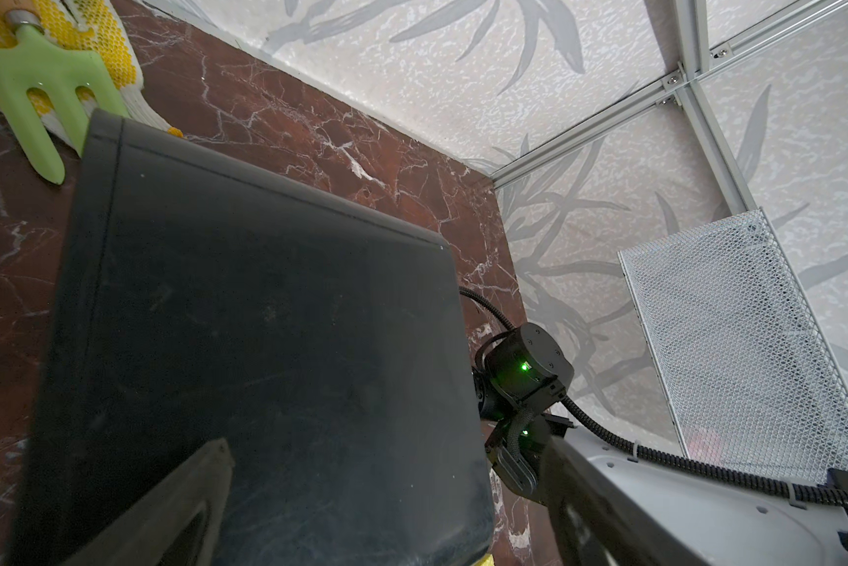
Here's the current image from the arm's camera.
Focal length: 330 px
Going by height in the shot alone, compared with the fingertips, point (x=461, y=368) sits higher.
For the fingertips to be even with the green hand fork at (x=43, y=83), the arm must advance 0.205 m.
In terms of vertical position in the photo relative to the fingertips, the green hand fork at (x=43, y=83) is further up.
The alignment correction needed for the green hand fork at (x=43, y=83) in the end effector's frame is 0.243 m to the left and 0.092 m up.
